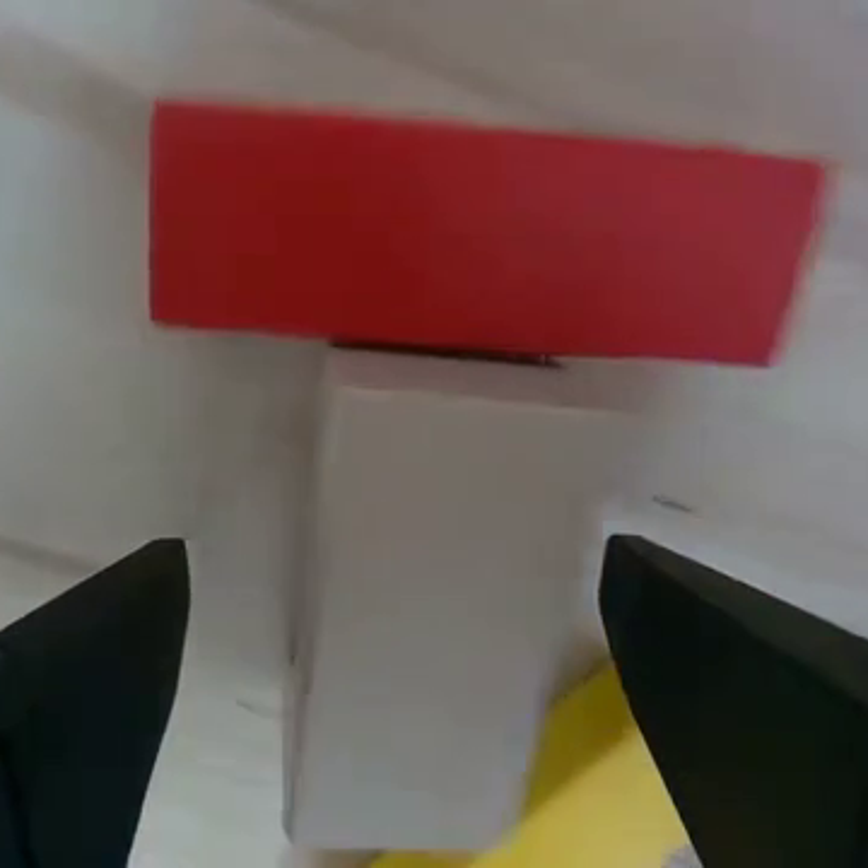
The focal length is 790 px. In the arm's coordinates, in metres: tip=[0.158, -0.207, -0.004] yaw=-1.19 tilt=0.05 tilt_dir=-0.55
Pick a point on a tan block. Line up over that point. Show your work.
Tan block: pixel (440, 579)
Going straight down, the gripper lands at: (396, 571)
Gap right in the picture ~ 0.003 m
Gap up in the picture ~ 0.005 m
Picture right, in the arm's axes = (cos(yaw), sin(yaw)) = (cos(-1.19), sin(-1.19)) = (0.372, -0.928)
Picture up, in the arm's axes = (-sin(yaw), cos(yaw)) = (0.928, 0.372)
Move = gap right * picture right + gap up * picture up = 0.003 * (0.372, -0.928) + 0.005 * (0.928, 0.372) = (0.006, -0.001) m
Goal = tip + move = (0.158, -0.207) + (0.006, -0.001) = (0.164, -0.208) m
Distance to move = sqrt(0.006**2 + (-0.001)**2) = 0.006 m
Already lined up (within 0.02 m)? 0.006 < 0.02, so yes
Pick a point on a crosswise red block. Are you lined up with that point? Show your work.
Crosswise red block: pixel (483, 232)
Going straight down, the gripper lands at: (396, 571)
Gap right in the picture ~ 0.008 m
Gap up in the picture ~ 0.046 m
Picture right, in the arm's axes = (cos(yaw), sin(yaw)) = (cos(-1.19), sin(-1.19)) = (0.372, -0.928)
Picture up, in the arm's axes = (-sin(yaw), cos(yaw)) = (0.928, 0.372)
Move = gap right * picture right + gap up * picture up = 0.008 * (0.372, -0.928) + 0.046 * (0.928, 0.372) = (0.046, 0.010) m
Goal = tip + move = (0.158, -0.207) + (0.046, 0.010) = (0.204, -0.197) m
Distance to move = sqrt(0.046**2 + 0.010**2) = 0.047 m
Lined up (within 0.02 m)? 0.047 >= 0.02, so no
